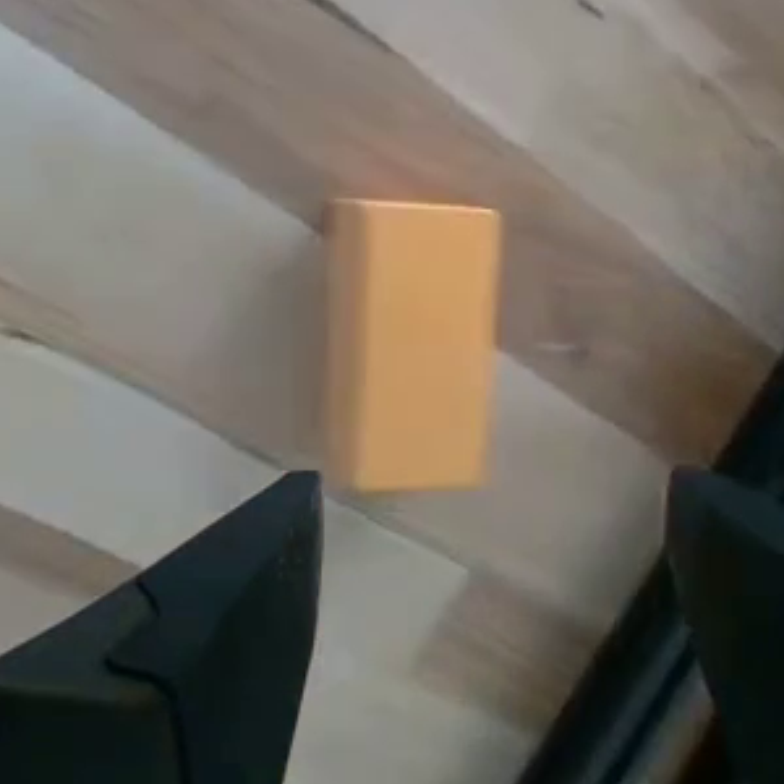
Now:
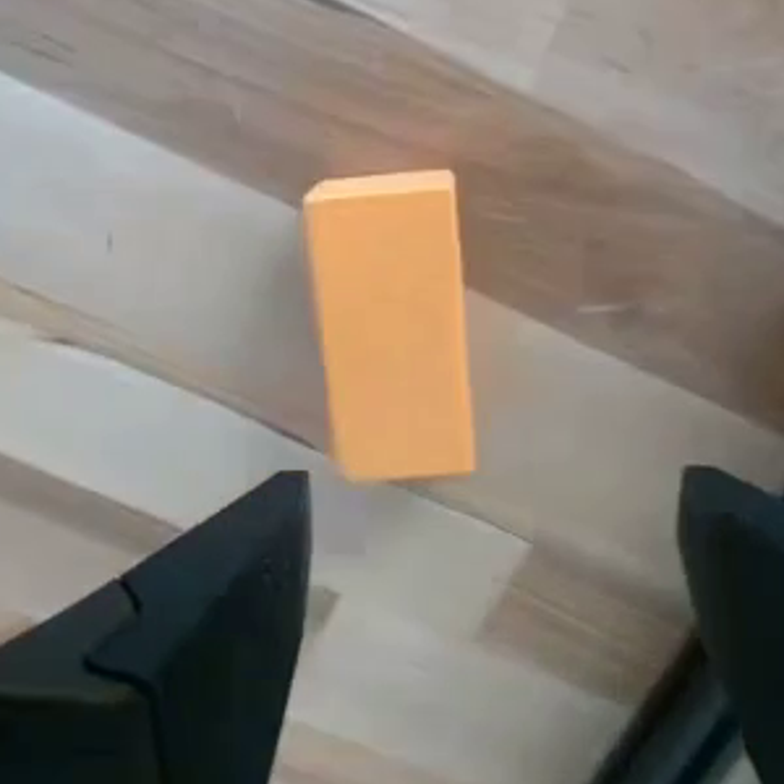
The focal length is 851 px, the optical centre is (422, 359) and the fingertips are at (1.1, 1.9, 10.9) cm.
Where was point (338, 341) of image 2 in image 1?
[376, 344]
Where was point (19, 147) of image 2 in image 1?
[13, 115]
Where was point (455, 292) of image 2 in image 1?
[487, 309]
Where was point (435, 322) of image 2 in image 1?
[464, 338]
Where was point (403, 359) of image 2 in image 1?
[432, 368]
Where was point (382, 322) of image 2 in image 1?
[419, 330]
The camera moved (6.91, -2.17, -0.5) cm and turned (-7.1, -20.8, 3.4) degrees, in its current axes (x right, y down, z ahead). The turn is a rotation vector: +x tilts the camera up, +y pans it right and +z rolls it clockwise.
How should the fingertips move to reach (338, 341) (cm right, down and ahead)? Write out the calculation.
In image 1: (376, 344)
Lens distortion: small
Without the rotation = (376, 344) rotated by (7.1, 20.8, -3.4) degrees = (691, 227)
Parallax in x = 691 − 338 = 353 px
Pixels from centre = 691 − 422 = 269 px
Depth = (focal length × move right − pixels from centre × move ahead) ÷ parallax = (851 × 6.91 − 269 × (-0.5)) ÷ 353 = (5880.41 − (-134.5)) ÷ 353 = 6014.91 ÷ 353 = 17.0 cm
Right of the camera = (x − centre x) × depth ÷ focal length = (338 − 422) × 17.0 ÷ 851 = -1.7 cm
Down from the camera = (y − centre y) × depth ÷ focal length = (341 − 359) × 17.0 ÷ 851 = -0.4 cm
From the fingertips = (right, down, depth) − fingertips = (-1.7, -0.4, 17.0) − (1.1, 1.9, 10.9) = (-2.8, -2.3, 6.1) cm
If I closed now, would that point be between the fingertips? no
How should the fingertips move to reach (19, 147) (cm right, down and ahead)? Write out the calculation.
In image 1: (13, 115)
Lens distortion: small
Without the rotation = (13, 115) rotated by (7.1, 20.8, -3.4) degrees = (325, 41)
Parallax in x = 325 − 19 = 306 px
Pixels from centre = 325 − 422 = -97 px
Depth = (focal length × move right − pixels from centre × move ahead) ÷ parallax = (851 × 6.91 − (-97) × (-0.5)) ÷ 306 = (5880.41 − 48.5) ÷ 306 = 5831.91 ÷ 306 = 19.1 cm
Right of the camera = (x − centre x) × depth ÷ focal length = (19 − 422) × 19.1 ÷ 851 = -9.0 cm
Down from the camera = (y − centre y) × depth ÷ focal length = (147 − 359) × 19.1 ÷ 851 = -4.8 cm
From the fingertips = (right, down, depth) − fingertips = (-9.0, -4.8, 19.1) − (1.1, 1.9, 10.9) = (-10.1, -6.7, 8.2) cm
If I closed now, would that point be between the fingertips? no
